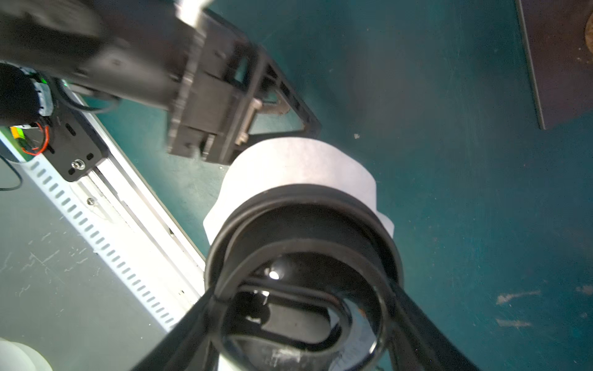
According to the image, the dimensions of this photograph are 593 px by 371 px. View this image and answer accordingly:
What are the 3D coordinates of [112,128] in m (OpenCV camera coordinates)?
(-0.225, -0.060, 0.255)

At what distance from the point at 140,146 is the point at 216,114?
0.20 metres

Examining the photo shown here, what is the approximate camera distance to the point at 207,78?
107mm

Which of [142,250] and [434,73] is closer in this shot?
[434,73]

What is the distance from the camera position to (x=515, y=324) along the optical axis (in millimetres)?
298

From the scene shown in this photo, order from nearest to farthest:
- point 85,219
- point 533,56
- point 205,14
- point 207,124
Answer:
point 205,14 < point 207,124 < point 533,56 < point 85,219

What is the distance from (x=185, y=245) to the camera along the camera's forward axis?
290 millimetres

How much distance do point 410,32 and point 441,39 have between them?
3.4 centimetres

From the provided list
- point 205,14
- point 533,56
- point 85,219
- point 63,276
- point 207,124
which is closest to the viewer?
point 205,14

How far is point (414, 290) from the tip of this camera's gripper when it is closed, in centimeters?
27.3

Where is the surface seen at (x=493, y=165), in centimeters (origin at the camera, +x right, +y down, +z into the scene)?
(23.5, -1.7, 24.5)

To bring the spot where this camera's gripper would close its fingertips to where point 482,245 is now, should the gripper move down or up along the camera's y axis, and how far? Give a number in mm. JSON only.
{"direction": "down", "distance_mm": 27}

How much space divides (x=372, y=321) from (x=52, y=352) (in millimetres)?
556

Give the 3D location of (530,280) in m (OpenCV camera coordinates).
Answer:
(0.317, 0.125, 0.280)

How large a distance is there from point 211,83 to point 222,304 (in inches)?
3.81

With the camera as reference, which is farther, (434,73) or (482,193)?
(482,193)

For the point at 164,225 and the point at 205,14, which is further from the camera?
the point at 164,225

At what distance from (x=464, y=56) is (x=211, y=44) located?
25.6 centimetres

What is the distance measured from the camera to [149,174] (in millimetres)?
267

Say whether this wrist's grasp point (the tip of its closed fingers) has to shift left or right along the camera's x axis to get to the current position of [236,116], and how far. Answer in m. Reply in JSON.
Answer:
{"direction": "left", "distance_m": 0.036}

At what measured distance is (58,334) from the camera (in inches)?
13.36

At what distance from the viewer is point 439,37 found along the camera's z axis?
21.6 cm

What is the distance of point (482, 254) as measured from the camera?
0.27 m

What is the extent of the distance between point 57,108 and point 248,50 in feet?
0.95

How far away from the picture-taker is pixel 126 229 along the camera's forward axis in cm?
28.8

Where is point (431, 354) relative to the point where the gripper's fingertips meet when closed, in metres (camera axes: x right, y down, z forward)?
(0.041, -0.002, -0.032)

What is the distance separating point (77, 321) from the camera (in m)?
0.33
